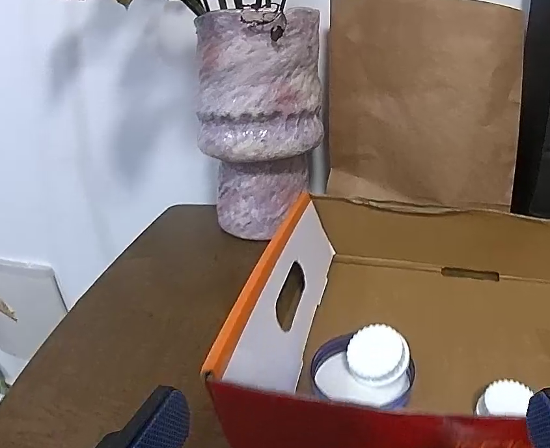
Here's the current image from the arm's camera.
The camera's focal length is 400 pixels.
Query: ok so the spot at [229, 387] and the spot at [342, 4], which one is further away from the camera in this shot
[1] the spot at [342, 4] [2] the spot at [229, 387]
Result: [1]
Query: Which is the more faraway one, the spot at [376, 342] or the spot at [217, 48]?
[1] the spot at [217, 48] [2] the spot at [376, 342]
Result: [1]
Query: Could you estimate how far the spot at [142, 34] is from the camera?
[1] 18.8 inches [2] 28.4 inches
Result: [1]
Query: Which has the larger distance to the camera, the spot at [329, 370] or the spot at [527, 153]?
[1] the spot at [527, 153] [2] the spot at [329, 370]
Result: [1]
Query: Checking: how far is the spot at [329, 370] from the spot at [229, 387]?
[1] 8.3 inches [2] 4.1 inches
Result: [2]
